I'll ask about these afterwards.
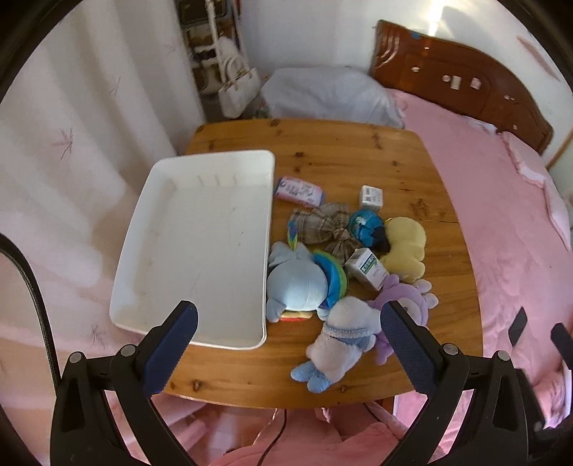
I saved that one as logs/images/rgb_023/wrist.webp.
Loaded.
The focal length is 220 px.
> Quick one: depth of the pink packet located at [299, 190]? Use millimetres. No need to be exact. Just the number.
409
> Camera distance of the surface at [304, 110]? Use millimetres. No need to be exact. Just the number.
682
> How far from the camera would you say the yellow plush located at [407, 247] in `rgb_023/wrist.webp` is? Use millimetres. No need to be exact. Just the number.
327
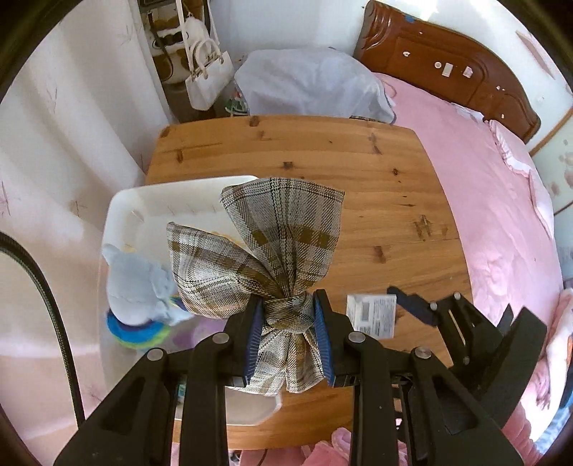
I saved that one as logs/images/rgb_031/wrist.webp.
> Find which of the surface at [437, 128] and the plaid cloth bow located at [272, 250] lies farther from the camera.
surface at [437, 128]
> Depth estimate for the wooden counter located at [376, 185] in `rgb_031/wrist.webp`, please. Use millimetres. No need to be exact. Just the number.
408
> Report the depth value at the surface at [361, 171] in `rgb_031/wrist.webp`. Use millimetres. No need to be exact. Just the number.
415
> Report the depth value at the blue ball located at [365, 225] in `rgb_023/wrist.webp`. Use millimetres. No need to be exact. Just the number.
359
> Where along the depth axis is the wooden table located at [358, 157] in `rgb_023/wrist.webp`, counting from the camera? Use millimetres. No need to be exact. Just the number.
483
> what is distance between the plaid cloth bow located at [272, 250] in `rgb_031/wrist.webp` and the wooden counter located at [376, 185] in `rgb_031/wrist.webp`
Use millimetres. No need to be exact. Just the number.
367
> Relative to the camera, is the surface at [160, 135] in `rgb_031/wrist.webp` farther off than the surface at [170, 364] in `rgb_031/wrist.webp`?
Yep.
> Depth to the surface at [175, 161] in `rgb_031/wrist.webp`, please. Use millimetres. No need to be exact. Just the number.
388
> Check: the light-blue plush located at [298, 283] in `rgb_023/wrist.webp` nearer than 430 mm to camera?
Yep.
